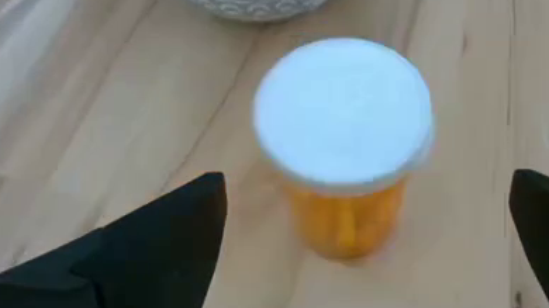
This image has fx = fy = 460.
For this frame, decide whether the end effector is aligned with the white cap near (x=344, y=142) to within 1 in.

yes

